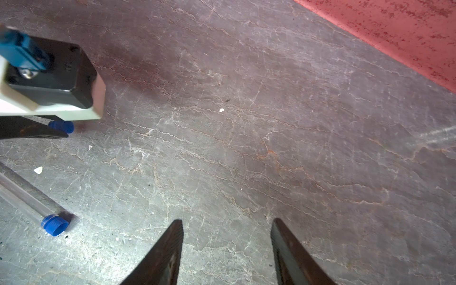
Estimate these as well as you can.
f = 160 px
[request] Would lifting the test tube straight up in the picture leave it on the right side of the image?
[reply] no
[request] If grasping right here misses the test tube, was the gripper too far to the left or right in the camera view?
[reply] right
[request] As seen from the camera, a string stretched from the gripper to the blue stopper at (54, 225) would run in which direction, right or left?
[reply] left
